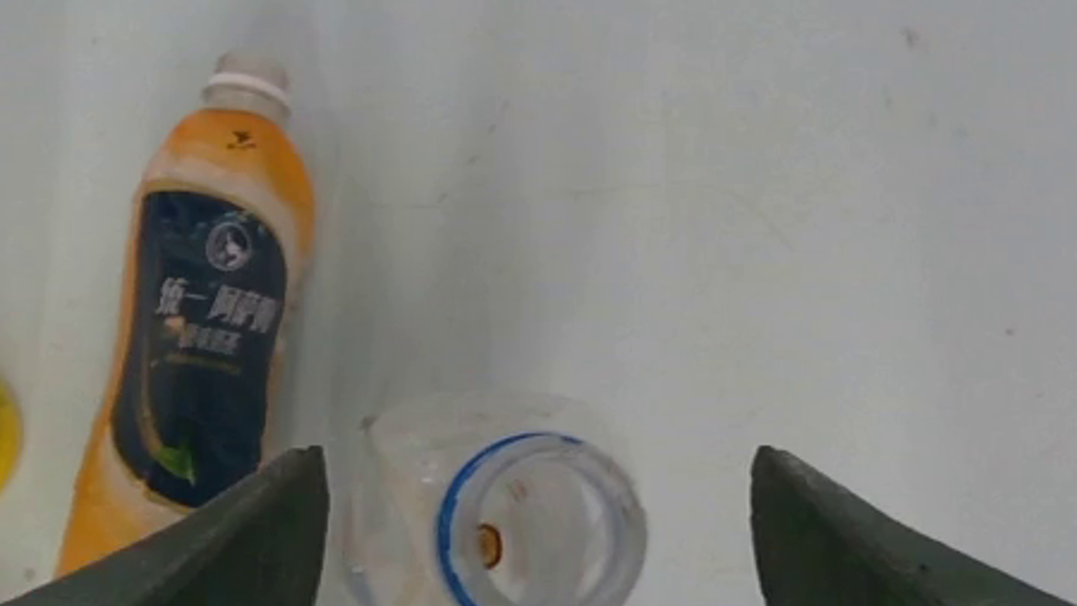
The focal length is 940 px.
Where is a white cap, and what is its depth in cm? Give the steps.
Position in the image: (242, 70)
Opposite edges: (216, 66), (287, 87)
Size in the image = sqrt((287 - 216)^2 + (87 - 66)^2) = 74 px
Physical size ≈ 2.6 cm
Depth = focal length * physical size / size in the image = 940 * 2.6 / 74 = 33.0 cm
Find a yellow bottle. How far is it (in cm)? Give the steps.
Position in the image: (216, 257)
Opposite edges: (120, 307), (282, 341)
Size in the image = sqrt((282 - 120)^2 + (341 - 307)^2) = 166 px
Physical size ≈ 5.5 cm
Depth = focal length * physical size / size in the image = 940 * 5.5 / 166 = 31.1 cm
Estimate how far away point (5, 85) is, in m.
0.39
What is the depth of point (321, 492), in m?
0.15
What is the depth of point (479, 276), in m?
0.37
